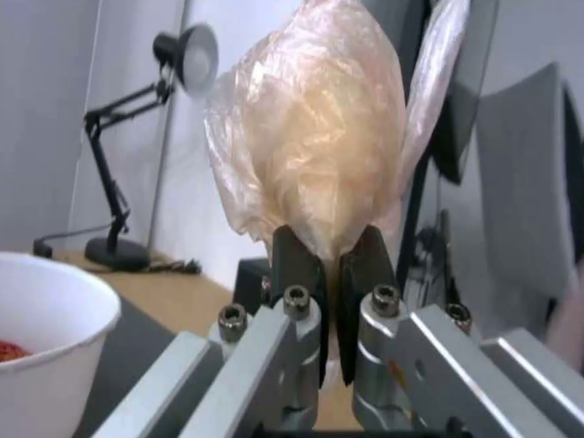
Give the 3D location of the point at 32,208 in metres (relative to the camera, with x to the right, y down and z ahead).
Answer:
(-0.822, -0.026, 1.017)

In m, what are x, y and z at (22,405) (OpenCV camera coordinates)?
(-0.202, 0.105, 0.241)

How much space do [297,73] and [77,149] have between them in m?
1.240

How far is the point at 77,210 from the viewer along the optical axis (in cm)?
111.8

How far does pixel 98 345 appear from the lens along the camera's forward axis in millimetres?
303

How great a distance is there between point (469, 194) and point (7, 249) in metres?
2.755

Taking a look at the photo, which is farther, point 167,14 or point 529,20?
point 529,20

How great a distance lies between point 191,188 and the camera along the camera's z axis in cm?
93.2

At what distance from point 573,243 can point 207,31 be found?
1.492m

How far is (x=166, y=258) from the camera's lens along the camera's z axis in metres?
0.934

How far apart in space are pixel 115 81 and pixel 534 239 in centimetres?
173.5

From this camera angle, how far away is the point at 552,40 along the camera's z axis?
2.292m

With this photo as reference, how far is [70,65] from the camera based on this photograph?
1.048 m

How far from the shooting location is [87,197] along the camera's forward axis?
109.5 cm

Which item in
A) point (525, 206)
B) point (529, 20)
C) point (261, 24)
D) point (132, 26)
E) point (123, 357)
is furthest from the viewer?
point (529, 20)

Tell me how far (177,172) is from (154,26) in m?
0.346

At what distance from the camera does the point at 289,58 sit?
0.128 m

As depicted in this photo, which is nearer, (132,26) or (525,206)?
(132,26)

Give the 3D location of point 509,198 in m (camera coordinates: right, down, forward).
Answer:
(1.024, -0.071, 1.513)

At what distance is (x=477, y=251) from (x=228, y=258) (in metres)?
2.285

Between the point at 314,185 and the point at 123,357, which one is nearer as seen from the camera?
the point at 314,185

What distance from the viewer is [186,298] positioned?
710mm

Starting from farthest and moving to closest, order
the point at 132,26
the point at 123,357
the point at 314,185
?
the point at 132,26 > the point at 123,357 > the point at 314,185
